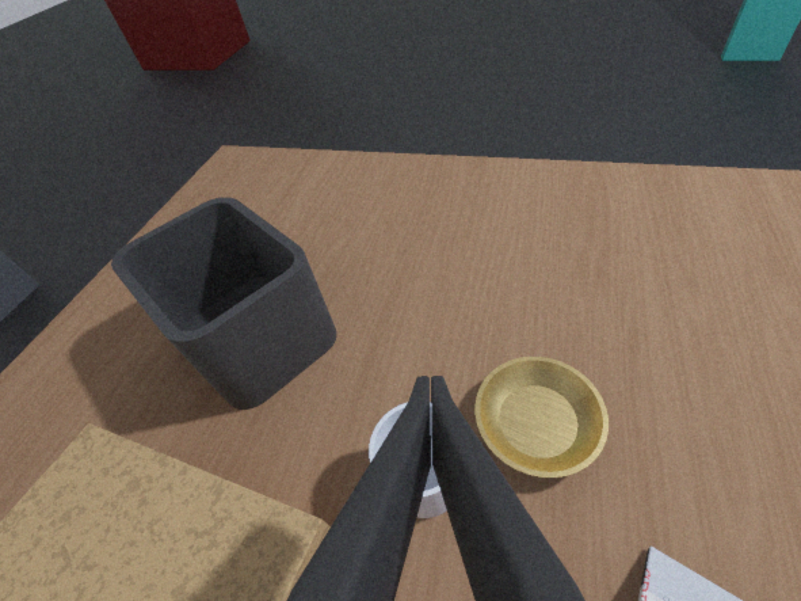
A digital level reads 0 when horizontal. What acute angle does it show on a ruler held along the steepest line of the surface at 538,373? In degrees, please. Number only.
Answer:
44
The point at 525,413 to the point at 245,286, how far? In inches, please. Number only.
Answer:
9.7
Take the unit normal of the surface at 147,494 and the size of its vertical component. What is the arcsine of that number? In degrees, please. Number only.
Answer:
90
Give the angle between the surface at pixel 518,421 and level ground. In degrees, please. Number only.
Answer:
0
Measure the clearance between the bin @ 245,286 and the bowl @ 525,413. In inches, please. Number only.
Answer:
4.5
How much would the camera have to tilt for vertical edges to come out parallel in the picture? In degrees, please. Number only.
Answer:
49
